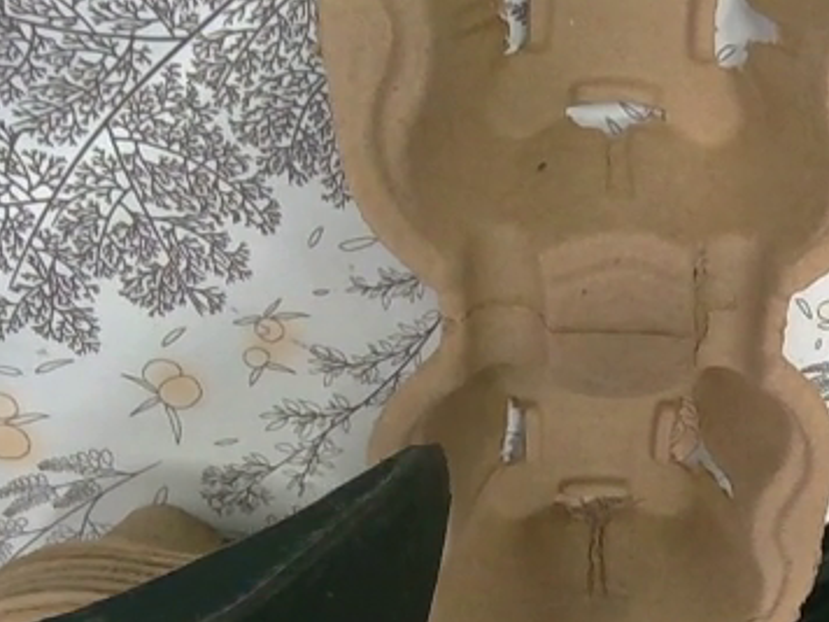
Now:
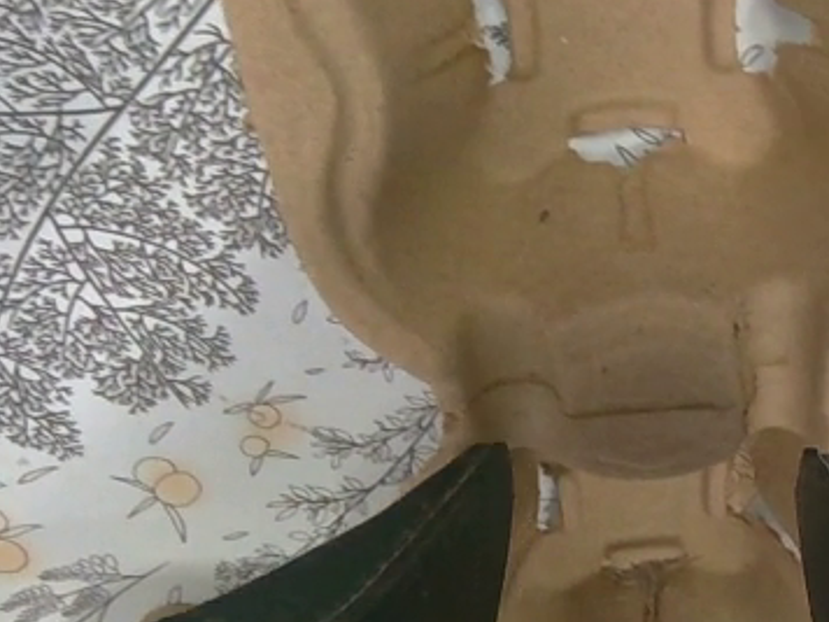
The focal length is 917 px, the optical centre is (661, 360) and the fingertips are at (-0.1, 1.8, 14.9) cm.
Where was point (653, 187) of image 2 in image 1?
[634, 152]
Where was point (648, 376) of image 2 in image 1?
[619, 300]
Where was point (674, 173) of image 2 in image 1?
[653, 143]
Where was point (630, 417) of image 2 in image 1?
[600, 335]
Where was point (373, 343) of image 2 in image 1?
[396, 247]
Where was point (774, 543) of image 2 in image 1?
[710, 485]
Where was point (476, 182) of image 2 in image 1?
[488, 132]
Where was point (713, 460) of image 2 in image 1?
[666, 385]
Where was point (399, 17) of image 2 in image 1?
out of view
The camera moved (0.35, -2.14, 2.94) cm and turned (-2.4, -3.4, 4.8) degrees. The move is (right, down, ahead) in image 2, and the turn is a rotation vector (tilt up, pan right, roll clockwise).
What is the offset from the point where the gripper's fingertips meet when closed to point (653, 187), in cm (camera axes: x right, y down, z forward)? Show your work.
Match in image 1: (634, 152)
Lens distortion: small
Without the rotation = (634, 152) rotated by (2.4, 3.4, -4.8) degrees = (669, 112)
Disparity in y = 112 - 187 = -75 px
Pixels from centre = 112 - 360 = -248 px
Depth = (focal length * move down - pixels from centre * move ahead) / disparity = (917 * (-2.14) - (-248) * 2.94) / (-75) = (-1962.38 - (-729.12)) / (-75) = -1233.26 / (-75) = 16.4 cm
Right of the camera = (x - centre x) * depth / focal length = (653 - 661) * 16.4 / 917 = -0.1 cm
Down from the camera = (y - centre y) * depth / focal length = (187 - 360) * 16.4 / 917 = -3.1 cm
Offset = (right, down, depth) - fingertips = (-0.1, -3.1, 16.4) - (-0.1, 1.8, 14.9) = (0.0, -4.9, 1.5) cm
Would the fingertips close on that exact spot? no
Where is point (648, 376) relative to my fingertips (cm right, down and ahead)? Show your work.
Match in image 1: (619, 300)
Lens distortion: small
Without the rotation = (619, 300) rotated by (2.4, 3.4, -4.8) degrees = (667, 263)
Disparity in y = 263 - 376 = -113 px
Pixels from centre = 263 - 360 = -97 px
Depth = (focal length * move down - pixels from centre * move ahead) / disparity = (917 * (-2.14) - (-97) * 2.94) / (-113) = (-1962.38 - (-285.18)) / (-113) = -1677.2 / (-113) = 14.8 cm
Right of the camera = (x - centre x) * depth / focal length = (648 - 661) * 14.8 / 917 = -0.2 cm
Down from the camera = (y - centre y) * depth / focal length = (376 - 360) * 14.8 / 917 = 0.3 cm
Offset = (right, down, depth) - fingertips = (-0.2, 0.3, 14.8) - (-0.1, 1.8, 14.9) = (-0.1, -1.5, -0.1) cm
Would the fingertips close on that exact spot? maybe
